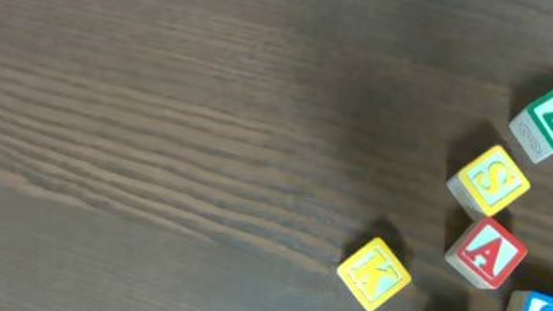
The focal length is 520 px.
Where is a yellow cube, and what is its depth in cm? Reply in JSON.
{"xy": [373, 275], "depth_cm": 28.1}
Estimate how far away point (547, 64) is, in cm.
32.1
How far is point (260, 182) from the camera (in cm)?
31.9
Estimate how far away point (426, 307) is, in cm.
30.7
